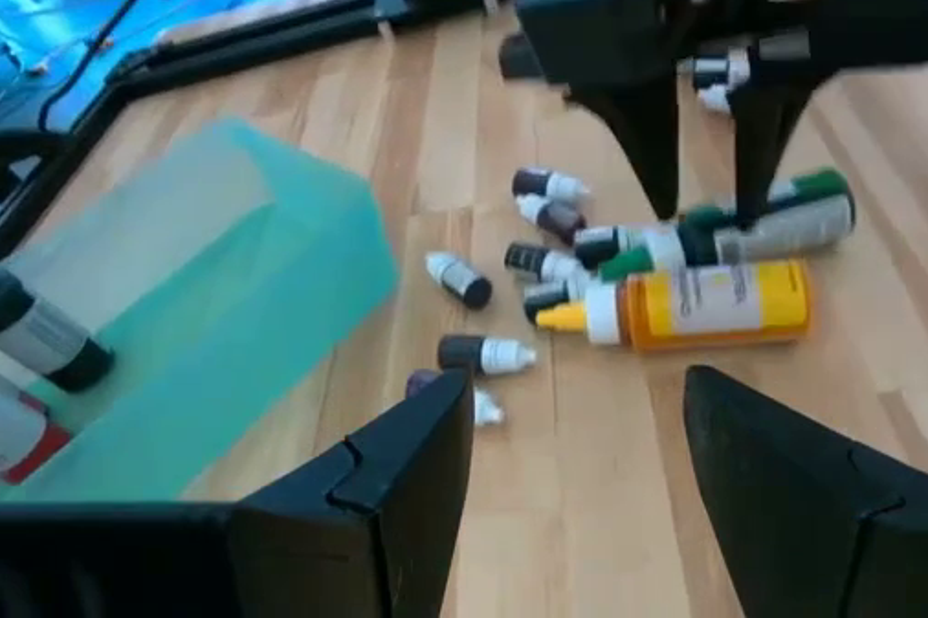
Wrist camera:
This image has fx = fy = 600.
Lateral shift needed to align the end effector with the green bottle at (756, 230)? 9 cm right, more or less.
